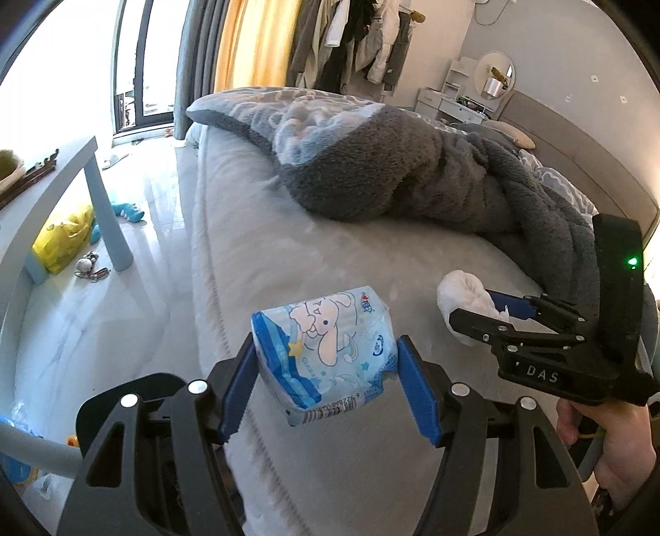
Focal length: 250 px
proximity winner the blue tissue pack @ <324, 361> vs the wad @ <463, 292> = the blue tissue pack
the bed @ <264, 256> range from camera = 22.5 centimeters
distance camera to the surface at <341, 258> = 24.2 centimeters
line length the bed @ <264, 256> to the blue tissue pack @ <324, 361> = 14.3 centimeters
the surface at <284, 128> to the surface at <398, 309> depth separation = 7.0 centimeters
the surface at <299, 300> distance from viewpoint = 19.8 centimeters
